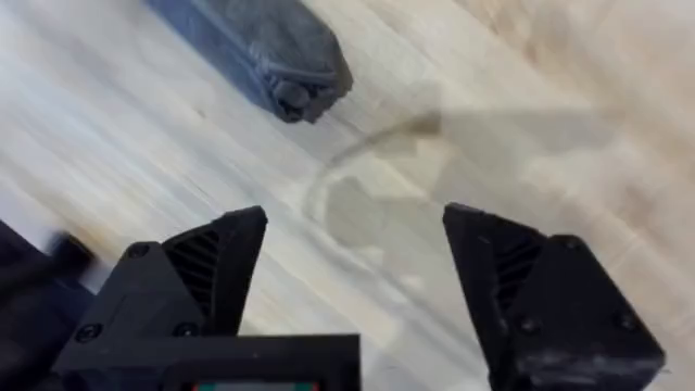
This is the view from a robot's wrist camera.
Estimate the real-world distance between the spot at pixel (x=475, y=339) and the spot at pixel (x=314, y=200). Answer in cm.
The direct distance between the spot at pixel (x=475, y=339) and the spot at pixel (x=314, y=200) works out to 20.3 centimeters.
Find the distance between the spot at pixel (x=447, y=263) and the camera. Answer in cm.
The camera's distance to the spot at pixel (x=447, y=263) comes out to 36.9 centimeters.
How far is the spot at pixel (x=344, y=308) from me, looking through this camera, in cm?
The spot at pixel (x=344, y=308) is at a depth of 39.2 centimeters.
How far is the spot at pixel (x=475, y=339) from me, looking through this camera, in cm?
The distance between the lens and the spot at pixel (x=475, y=339) is 38.0 centimeters.
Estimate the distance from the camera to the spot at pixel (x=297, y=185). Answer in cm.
The spot at pixel (x=297, y=185) appears at a camera distance of 37.5 centimeters.
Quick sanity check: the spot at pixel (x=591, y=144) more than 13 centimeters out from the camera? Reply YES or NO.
YES
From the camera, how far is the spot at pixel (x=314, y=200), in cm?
The range from the camera to the spot at pixel (x=314, y=200) is 37.5 centimeters.
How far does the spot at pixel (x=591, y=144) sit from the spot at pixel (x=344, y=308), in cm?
From the spot at pixel (x=344, y=308) to the spot at pixel (x=591, y=144) it is 26.6 centimeters.
